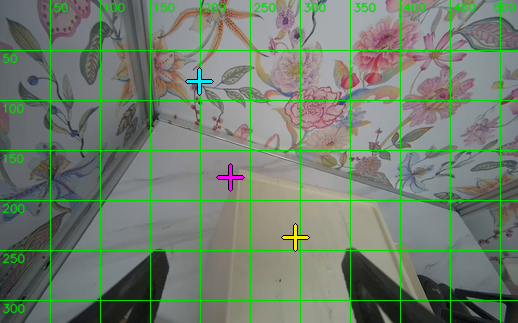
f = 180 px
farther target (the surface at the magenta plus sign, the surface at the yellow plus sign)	the surface at the magenta plus sign
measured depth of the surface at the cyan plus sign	47 cm
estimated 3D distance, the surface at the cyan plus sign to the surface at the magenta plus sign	25 cm
